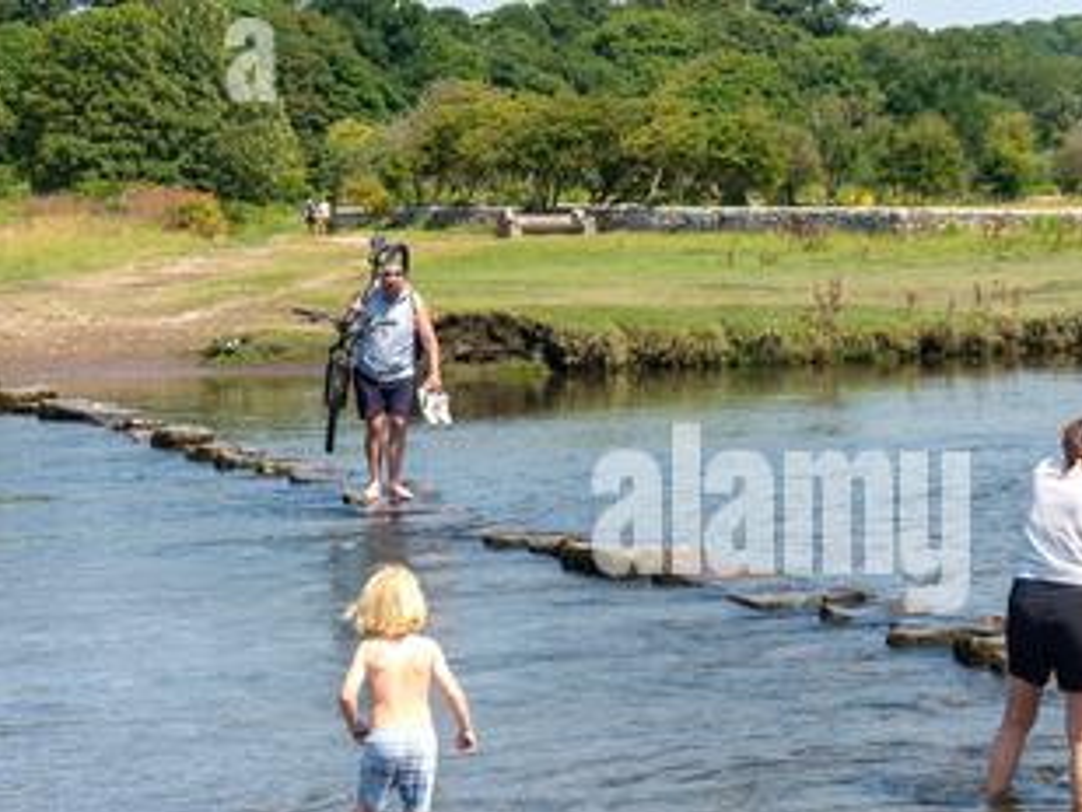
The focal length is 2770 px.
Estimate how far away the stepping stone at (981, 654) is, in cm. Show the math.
Endpoints: (952, 654), (1005, 654)
Physical span ≈ 29.6 cm
Span in pixels = 1005 − 952 = 53 px
Depth = focal length × physical span ÷ span in pixels = 2770 × 29.6 ÷ 53 = 1547.0 cm
